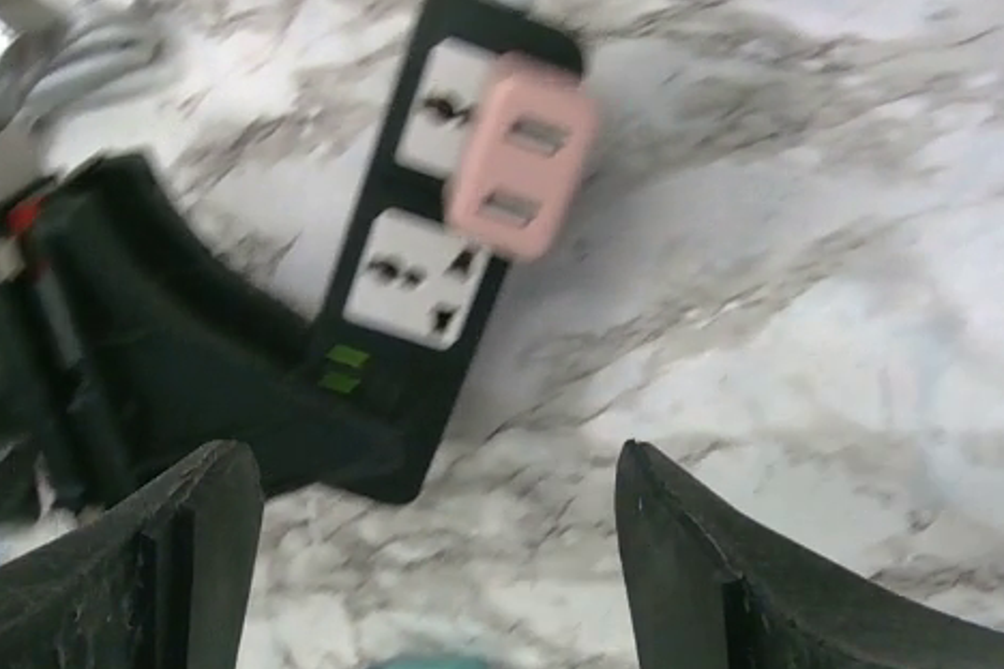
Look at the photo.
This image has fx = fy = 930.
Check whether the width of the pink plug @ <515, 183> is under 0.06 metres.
yes
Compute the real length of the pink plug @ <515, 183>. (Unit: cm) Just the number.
4.2
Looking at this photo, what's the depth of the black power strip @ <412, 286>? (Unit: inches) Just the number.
10.6
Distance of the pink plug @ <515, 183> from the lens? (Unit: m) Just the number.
0.211
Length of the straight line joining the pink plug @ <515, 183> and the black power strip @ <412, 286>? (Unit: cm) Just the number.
6.7
